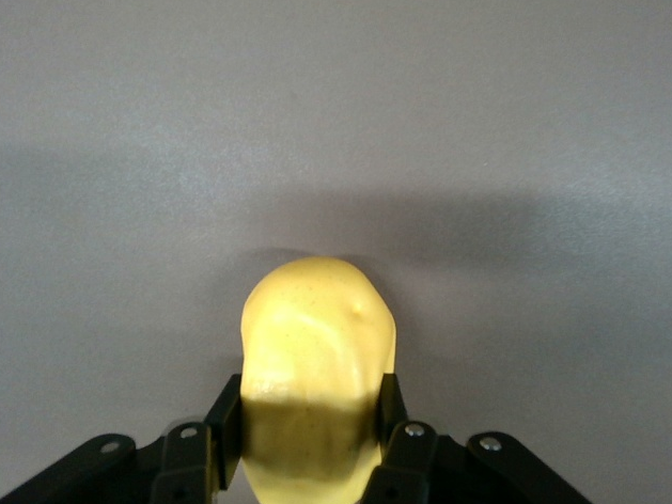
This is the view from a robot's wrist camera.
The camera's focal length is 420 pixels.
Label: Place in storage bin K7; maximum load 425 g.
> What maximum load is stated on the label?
The maximum load stated on the label is 425 g.
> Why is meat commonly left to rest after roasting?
Resting allows the meat to retain more of its juices when it is carved.
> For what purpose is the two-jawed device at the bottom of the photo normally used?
It is normally used for grasping and holding objects.
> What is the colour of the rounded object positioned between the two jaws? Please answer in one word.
Yellow
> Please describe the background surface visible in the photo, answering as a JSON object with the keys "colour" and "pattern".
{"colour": "grey", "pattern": "plain"}
> How far does the spot at (555, 256) sit from the potato near (316, 361)? Tell me briefly.
10.7 cm
